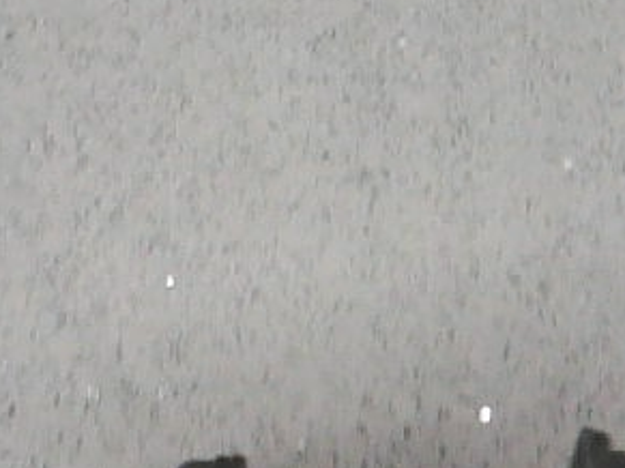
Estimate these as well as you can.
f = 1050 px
[request] Depth estimate for the spot at column 299, row 245, please. [inches]
[reply] 15.4 inches.
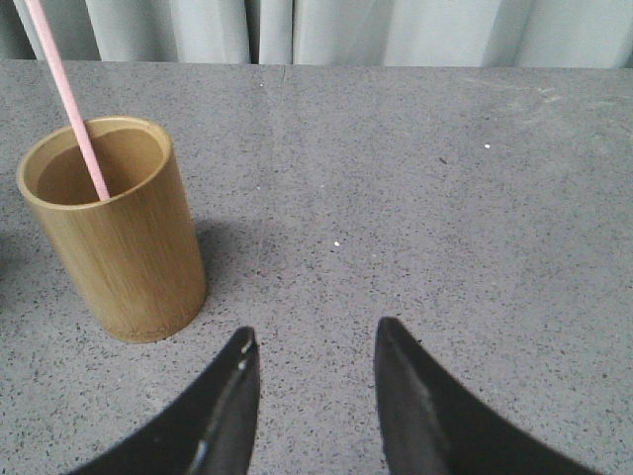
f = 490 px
[request] Depth estimate for the spot at column 49, row 153, please. [inches]
[reply] 11.2 inches.
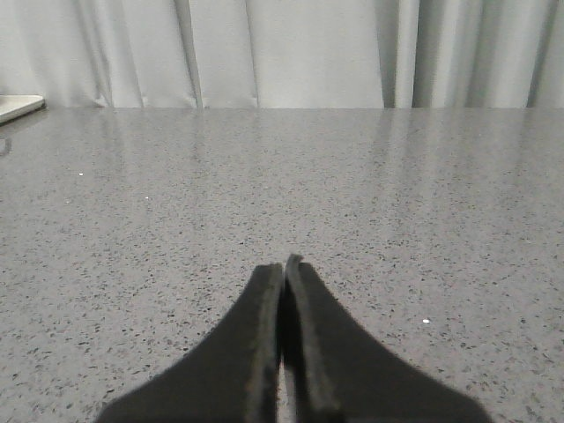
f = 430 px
[request] Depth estimate for the spot at column 18, row 239, please. [inches]
[reply] 12.4 inches.
